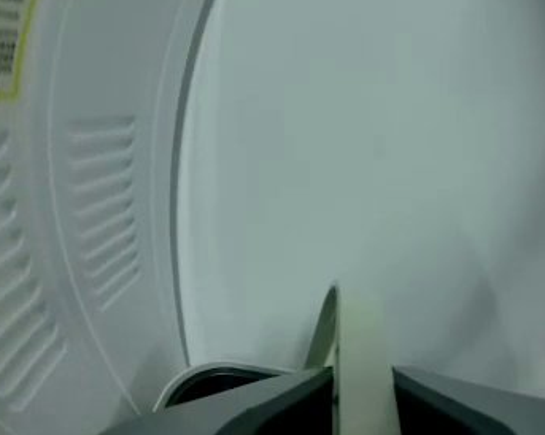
distance from the surface at 154,192 to the surface at 218,334:
16.3 cm.
Euclidean the surface at 210,64–the surface at 523,189:
27.3 cm.
the surface at 154,192 z distance from camera:
19.7 cm.
the surface at 512,237 camera distance:
14.8 cm.
